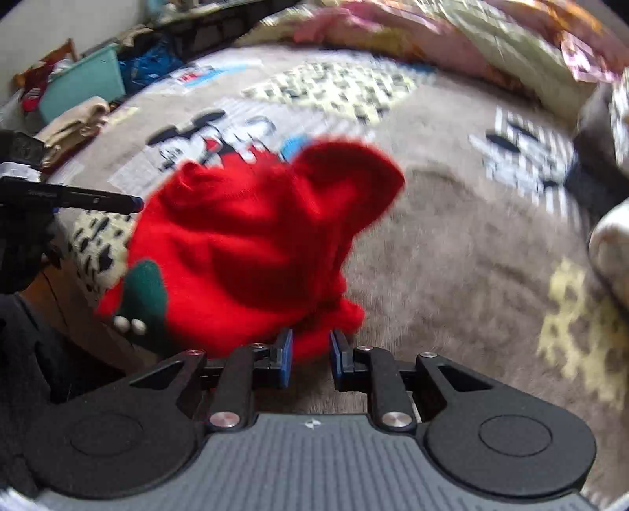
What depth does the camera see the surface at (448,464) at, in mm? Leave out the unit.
39

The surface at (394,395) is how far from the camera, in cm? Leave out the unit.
6.8

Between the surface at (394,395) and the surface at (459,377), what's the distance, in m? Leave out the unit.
0.025

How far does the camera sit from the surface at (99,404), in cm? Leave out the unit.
5.1

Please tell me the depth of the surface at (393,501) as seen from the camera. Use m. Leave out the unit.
0.034

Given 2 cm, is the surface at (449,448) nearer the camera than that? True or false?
false

